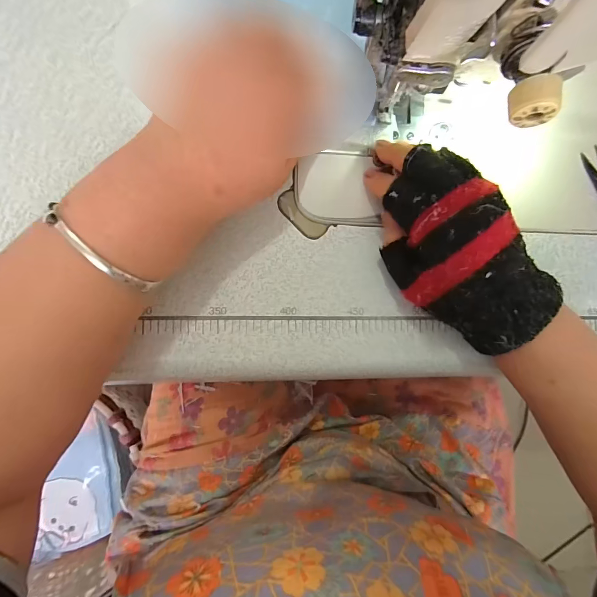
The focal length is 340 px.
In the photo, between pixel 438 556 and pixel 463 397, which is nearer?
pixel 438 556

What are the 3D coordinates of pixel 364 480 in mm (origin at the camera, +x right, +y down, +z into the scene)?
(68, 181, 326)

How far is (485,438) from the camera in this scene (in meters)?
0.393

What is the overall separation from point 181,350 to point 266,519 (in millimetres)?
135

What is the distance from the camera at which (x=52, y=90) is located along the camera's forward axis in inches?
10.01

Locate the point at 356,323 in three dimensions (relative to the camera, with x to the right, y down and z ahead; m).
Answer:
(0.046, 0.019, 0.250)

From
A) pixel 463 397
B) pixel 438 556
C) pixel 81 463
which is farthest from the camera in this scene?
pixel 81 463

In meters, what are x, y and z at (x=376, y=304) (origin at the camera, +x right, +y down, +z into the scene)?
(0.061, 0.005, 0.250)

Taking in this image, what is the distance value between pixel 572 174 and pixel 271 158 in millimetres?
246

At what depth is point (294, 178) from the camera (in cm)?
25.3

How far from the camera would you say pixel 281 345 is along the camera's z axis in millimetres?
249

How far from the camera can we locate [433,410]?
40.5 cm

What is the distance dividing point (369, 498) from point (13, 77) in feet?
1.287

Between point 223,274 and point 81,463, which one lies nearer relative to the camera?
point 223,274

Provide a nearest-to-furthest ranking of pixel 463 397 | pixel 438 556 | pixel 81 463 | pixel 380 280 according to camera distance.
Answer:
pixel 438 556 < pixel 380 280 < pixel 463 397 < pixel 81 463

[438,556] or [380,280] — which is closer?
[438,556]

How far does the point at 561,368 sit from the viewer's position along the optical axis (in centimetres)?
20.2

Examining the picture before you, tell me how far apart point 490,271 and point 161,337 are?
22.2cm

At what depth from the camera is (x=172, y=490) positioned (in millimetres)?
349

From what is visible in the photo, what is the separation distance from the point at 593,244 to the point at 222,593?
0.352 metres

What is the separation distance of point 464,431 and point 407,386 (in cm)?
8.5

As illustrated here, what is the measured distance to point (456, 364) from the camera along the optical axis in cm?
25.0

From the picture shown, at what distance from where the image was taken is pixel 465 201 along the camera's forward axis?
0.189 meters
